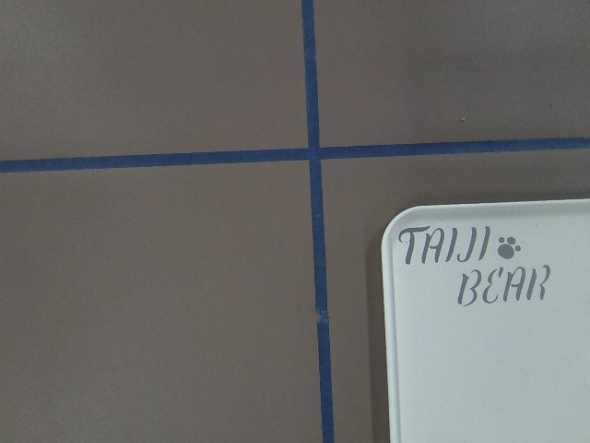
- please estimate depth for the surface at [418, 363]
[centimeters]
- approx. 35.7 centimeters
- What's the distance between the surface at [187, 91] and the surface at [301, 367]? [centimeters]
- approx. 24.7 centimeters
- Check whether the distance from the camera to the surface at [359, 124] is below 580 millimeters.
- yes
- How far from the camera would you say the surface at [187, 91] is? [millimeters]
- approx. 353 millimeters
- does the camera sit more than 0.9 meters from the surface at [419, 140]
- no
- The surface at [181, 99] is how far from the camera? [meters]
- approx. 0.353 meters
